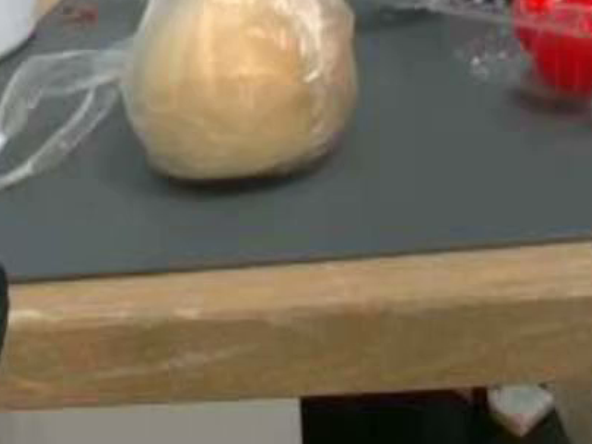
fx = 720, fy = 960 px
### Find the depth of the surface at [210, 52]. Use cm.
Roughly 23 centimeters.

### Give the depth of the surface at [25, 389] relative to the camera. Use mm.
It's about 198 millimeters away.

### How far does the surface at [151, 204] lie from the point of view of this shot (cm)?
It's about 24 centimeters away.

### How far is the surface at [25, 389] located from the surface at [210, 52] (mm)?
I'd say 95 millimeters.

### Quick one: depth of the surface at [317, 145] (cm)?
About 25 centimeters from the camera.

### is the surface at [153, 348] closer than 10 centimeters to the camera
no

